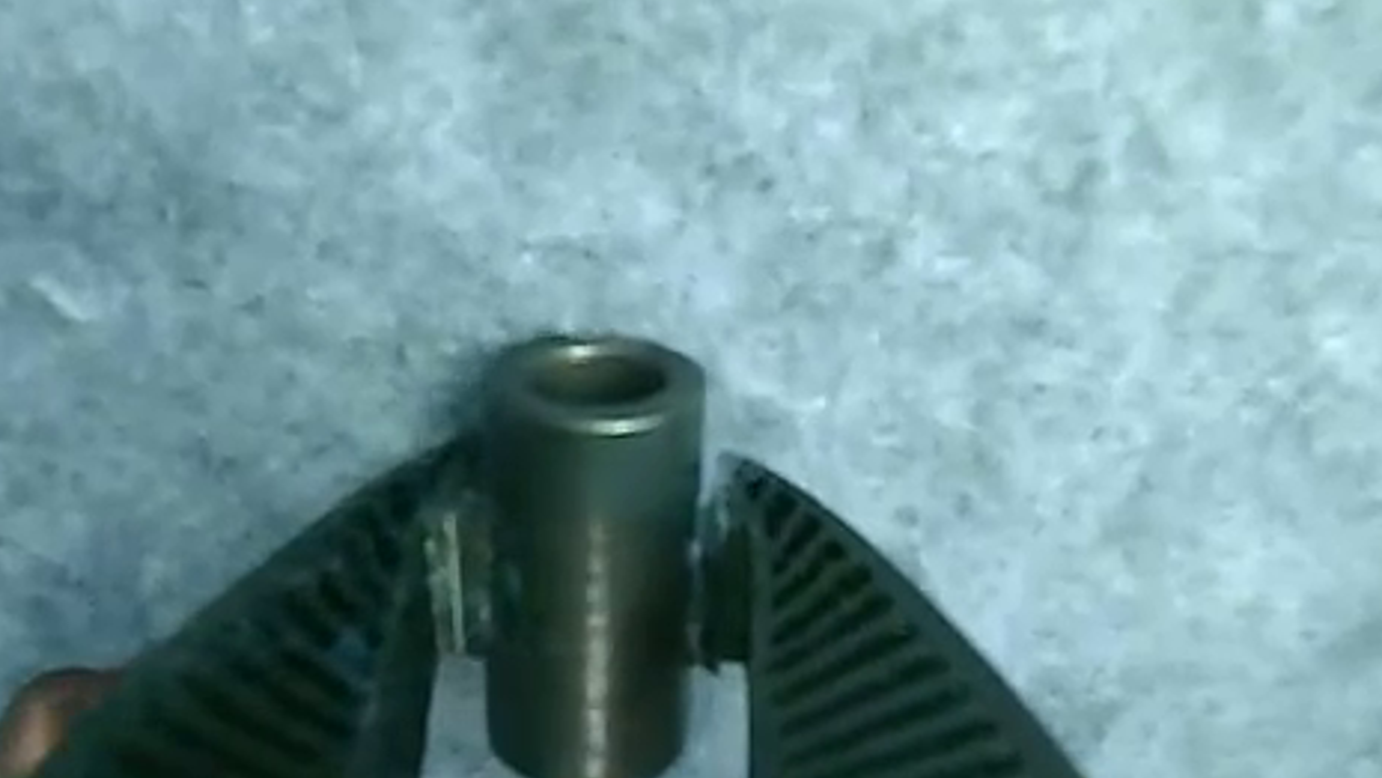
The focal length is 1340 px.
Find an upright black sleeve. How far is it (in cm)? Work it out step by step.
Location: (588, 544)
Opposite edges: (489, 564), (695, 564)
Size in the image = 695 - 489 = 206 px
Actual size ≈ 1.7 cm
Depth = focal length × actual size / size in the image = 1340 × 1.7 / 206 = 11.1 cm
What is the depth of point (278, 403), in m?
0.118
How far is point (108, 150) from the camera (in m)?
0.111
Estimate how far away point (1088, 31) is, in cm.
11.0
